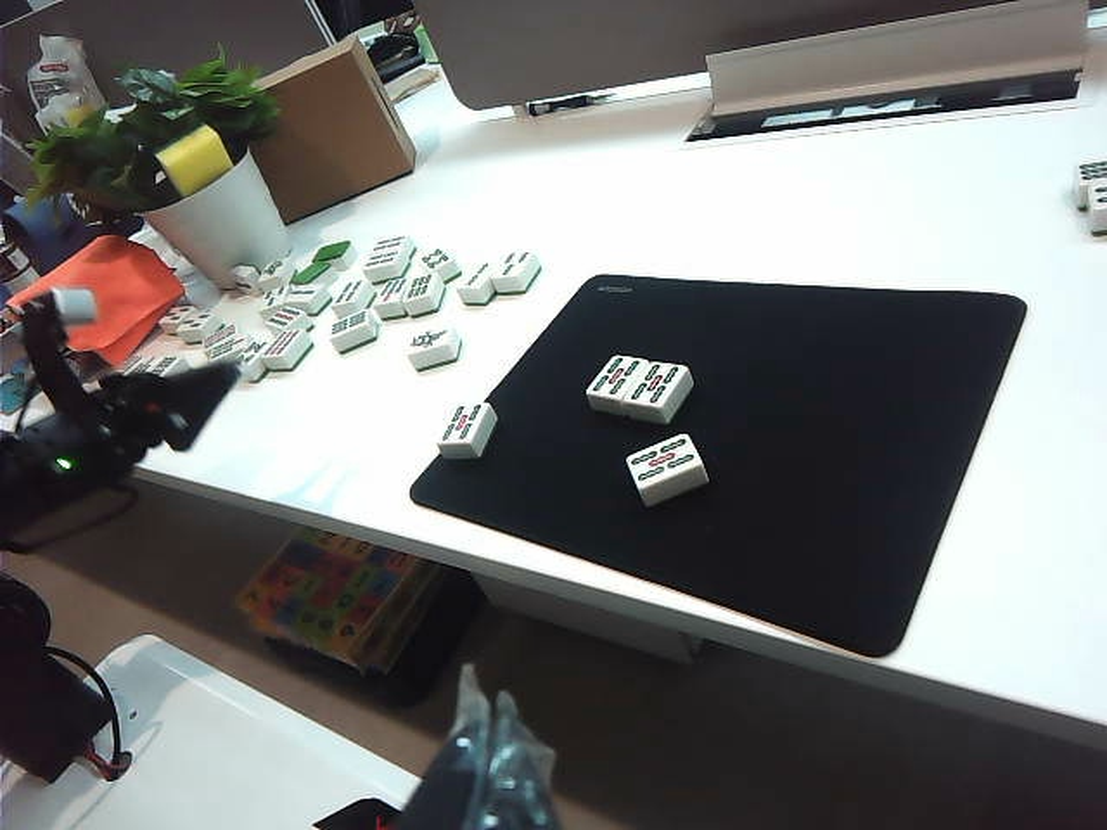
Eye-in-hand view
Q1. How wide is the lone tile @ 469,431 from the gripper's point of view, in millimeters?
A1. I'd estimate 36mm.

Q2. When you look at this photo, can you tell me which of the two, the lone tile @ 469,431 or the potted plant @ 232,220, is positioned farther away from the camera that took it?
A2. The potted plant is further.

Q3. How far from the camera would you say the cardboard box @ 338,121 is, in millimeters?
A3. Roughly 1085mm.

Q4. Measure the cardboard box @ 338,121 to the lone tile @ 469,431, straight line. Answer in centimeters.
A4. About 68.3cm, straight-line.

